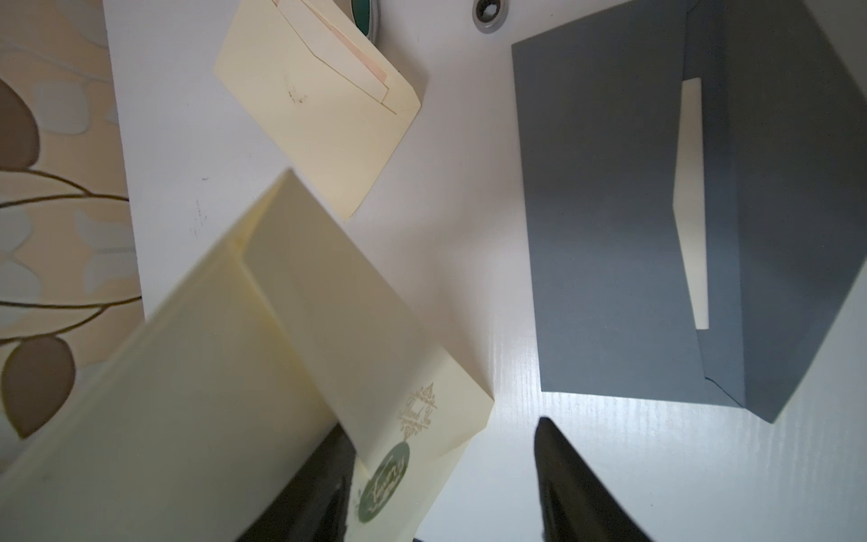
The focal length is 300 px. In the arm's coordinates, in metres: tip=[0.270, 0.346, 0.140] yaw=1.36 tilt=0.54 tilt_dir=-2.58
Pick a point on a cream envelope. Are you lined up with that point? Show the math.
Cream envelope: at (317, 85)
Spot straight below the gripper: (515, 326)
Gap right in the image ≈ -0.175 m
Gap up in the image ≈ 0.183 m
Image right, in the arm's axes = (cos(yaw), sin(yaw)) = (cos(1.36), sin(1.36)) = (0.209, 0.978)
Image up, in the arm's axes = (-sin(yaw), cos(yaw)) = (-0.978, 0.209)
Move = gap right × image right + gap up × image up = -0.175 × (0.209, 0.978) + 0.183 × (-0.978, 0.209) = (-0.216, -0.133) m
Goal = tip + move = (0.270, 0.346) + (-0.216, -0.133) = (0.054, 0.213) m
Length of the move = √((-0.216)² + (-0.133)²) = 0.254 m
Lined up (within 0.02 m)? 0.254 ≥ 0.02, so no
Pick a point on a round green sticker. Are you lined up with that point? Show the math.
Round green sticker: at (386, 469)
Spot straight below the gripper: (515, 326)
Gap right in the image ≈ -0.029 m
Gap up in the image ≈ -0.027 m
Image right, in the arm's axes = (cos(yaw), sin(yaw)) = (cos(1.36), sin(1.36)) = (0.209, 0.978)
Image up, in the arm's axes = (-sin(yaw), cos(yaw)) = (-0.978, 0.209)
Move = gap right × image right + gap up × image up = -0.029 × (0.209, 0.978) + (-0.027) × (-0.978, 0.209) = (0.020, -0.034) m
Goal = tip + move = (0.270, 0.346) + (0.020, -0.034) = (0.290, 0.312) m
Length of the move = √(0.020² + (-0.034)²) = 0.039 m
Lined up (within 0.02 m)? 0.039 ≥ 0.02, so no
